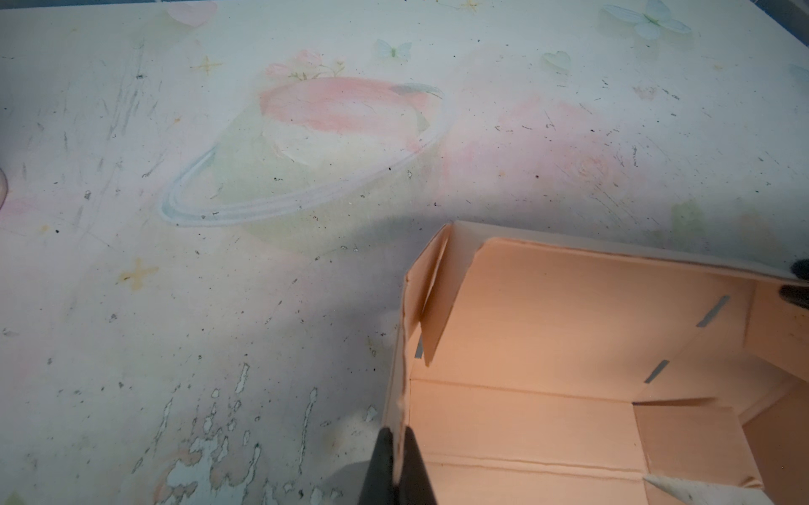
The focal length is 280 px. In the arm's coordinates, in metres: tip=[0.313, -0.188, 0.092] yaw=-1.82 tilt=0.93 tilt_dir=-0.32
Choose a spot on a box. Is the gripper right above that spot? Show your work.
Box: pixel (599, 374)
Spot straight below the gripper: (381, 425)
Offset right in the image ≈ 0.126 m
Offset up in the image ≈ 0.026 m
Image right, in the arm's axes = (cos(yaw), sin(yaw)) = (cos(-1.82), sin(-1.82)) = (-0.247, -0.969)
Image up, in the arm's axes = (-sin(yaw), cos(yaw)) = (0.969, -0.247)
Move = offset right × image right + offset up × image up = 0.126 × (-0.247, -0.969) + 0.026 × (0.969, -0.247) = (-0.006, -0.129) m
Goal = tip + move = (0.313, -0.188) + (-0.006, -0.129) = (0.307, -0.317) m
Distance to move = √((-0.006)² + (-0.129)²) = 0.129 m
Lined up (within 0.02 m)? 0.129 ≥ 0.02, so no
